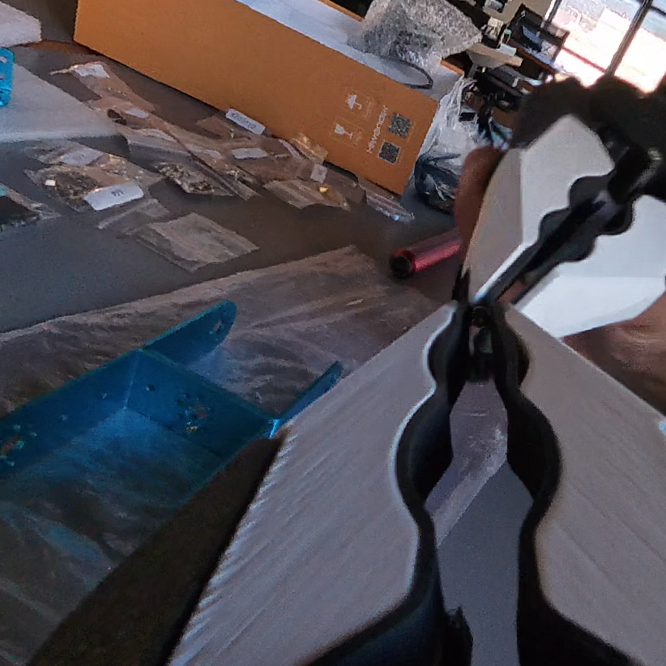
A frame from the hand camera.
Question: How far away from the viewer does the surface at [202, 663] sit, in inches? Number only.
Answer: 2.7

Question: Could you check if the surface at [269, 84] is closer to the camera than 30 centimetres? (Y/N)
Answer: N

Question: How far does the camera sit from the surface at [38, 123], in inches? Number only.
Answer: 17.1

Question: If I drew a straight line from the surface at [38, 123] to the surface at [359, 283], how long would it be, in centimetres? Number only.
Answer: 20.1

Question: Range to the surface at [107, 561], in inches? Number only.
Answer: 8.1

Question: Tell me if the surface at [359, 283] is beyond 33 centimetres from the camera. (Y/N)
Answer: Y

